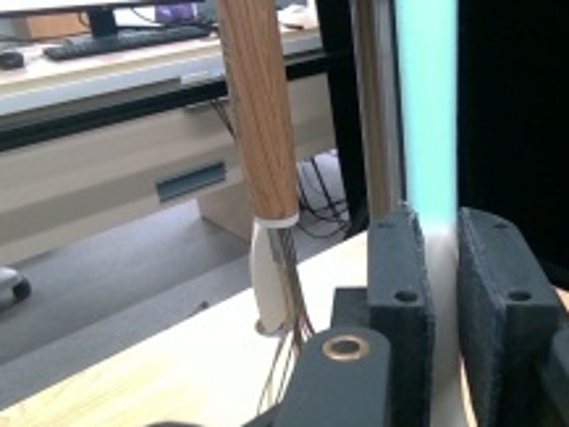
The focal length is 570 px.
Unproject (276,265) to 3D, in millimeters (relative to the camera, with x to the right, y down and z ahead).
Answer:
(-2, 20, 221)

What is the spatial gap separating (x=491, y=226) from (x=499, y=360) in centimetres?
2.9

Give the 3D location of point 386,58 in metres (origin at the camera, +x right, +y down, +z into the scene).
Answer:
(0.040, -0.060, 0.217)

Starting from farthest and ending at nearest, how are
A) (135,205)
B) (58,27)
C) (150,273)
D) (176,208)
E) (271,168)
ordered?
(176,208), (58,27), (150,273), (135,205), (271,168)

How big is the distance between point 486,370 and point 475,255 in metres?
0.019

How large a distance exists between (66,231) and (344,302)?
5.119 ft

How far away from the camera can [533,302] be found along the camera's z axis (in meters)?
0.072

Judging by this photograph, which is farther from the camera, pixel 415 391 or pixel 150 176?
pixel 150 176

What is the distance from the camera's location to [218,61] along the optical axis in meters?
1.523

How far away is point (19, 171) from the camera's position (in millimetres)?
1445

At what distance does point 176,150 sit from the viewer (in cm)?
164.1

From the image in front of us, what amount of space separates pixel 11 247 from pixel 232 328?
1038 mm

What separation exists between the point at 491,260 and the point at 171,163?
1.603m

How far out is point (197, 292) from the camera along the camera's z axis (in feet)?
6.081

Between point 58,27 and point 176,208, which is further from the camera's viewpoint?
point 176,208

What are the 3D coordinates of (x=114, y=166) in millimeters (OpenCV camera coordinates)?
(-430, -121, 1564)

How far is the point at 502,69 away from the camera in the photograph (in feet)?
3.917

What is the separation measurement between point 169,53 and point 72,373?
87.8cm

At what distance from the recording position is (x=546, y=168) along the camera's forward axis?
3.862 ft

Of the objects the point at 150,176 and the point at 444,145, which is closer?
the point at 444,145

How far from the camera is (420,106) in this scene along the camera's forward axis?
3.69 inches

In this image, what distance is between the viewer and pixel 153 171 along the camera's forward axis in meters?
1.621

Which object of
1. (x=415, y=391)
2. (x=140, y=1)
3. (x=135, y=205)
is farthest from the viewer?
(x=140, y=1)
